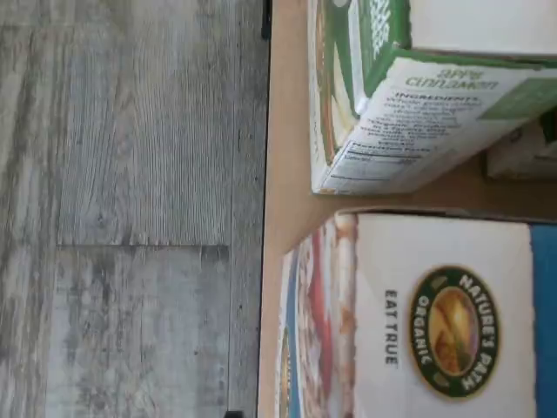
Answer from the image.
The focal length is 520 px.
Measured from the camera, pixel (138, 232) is 40.5 cm away.
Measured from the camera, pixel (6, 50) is 42.8 cm away.
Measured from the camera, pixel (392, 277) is 12.2 cm away.
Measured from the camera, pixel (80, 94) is 42.2 cm away.
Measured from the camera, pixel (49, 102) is 42.1 cm away.
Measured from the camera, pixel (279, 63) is 34.4 cm away.
